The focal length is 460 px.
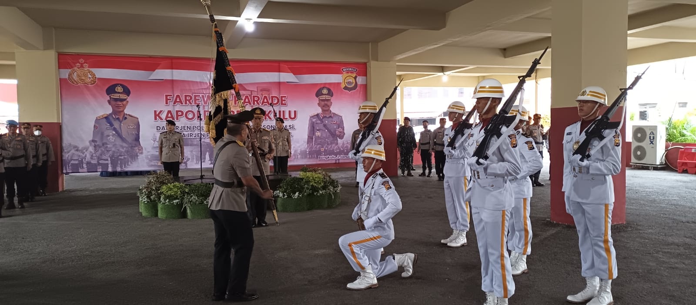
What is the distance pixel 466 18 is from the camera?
32.2 ft

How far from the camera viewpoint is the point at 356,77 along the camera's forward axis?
47.6 ft

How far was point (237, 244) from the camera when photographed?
13.1 feet

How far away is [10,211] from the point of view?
883 centimetres

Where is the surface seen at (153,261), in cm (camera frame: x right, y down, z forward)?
(-229, 128, 537)

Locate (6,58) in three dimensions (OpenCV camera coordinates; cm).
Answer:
(-1107, -305, 1480)

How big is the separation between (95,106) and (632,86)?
12.3 metres

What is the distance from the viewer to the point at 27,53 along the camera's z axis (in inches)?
441

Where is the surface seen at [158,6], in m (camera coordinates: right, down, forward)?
(-3.59, -2.78, 8.67)

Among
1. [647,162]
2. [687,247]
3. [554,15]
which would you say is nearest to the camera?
[687,247]

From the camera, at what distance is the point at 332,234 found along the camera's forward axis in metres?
6.60

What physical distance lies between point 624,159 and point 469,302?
4506mm

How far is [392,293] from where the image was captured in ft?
13.8

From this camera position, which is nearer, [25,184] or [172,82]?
[25,184]

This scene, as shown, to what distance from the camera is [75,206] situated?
9.46 m

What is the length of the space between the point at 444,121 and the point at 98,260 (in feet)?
31.4

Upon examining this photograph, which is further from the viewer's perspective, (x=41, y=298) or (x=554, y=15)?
(x=554, y=15)

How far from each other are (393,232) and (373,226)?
215mm

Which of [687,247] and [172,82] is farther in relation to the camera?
[172,82]

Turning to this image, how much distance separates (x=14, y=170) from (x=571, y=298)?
1020 cm

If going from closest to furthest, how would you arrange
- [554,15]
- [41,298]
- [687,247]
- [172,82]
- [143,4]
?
[41,298]
[687,247]
[554,15]
[143,4]
[172,82]

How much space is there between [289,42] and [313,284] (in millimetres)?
10180

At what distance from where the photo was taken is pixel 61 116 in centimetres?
1188
